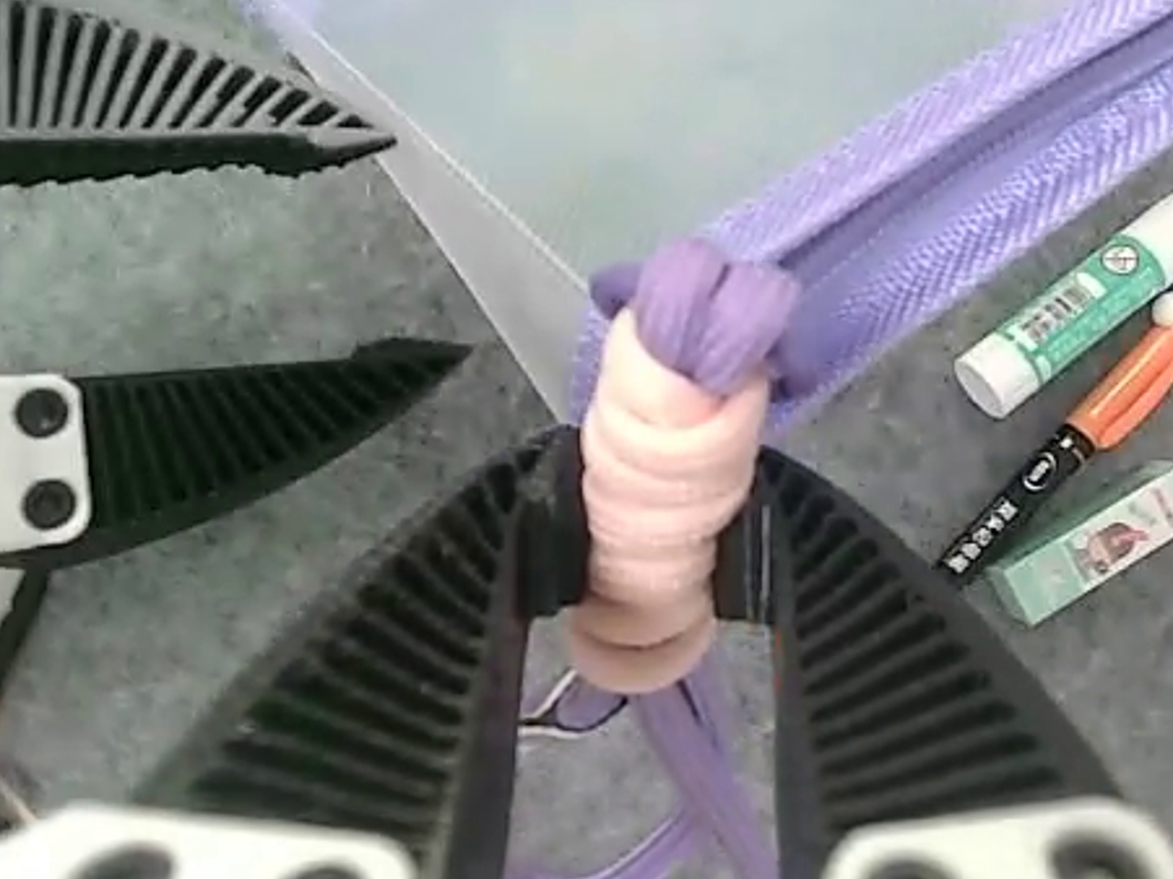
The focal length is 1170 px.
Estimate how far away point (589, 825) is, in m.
0.300
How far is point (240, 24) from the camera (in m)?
0.319
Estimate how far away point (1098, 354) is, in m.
0.334
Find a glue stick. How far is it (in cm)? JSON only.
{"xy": [1093, 302], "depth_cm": 32.2}
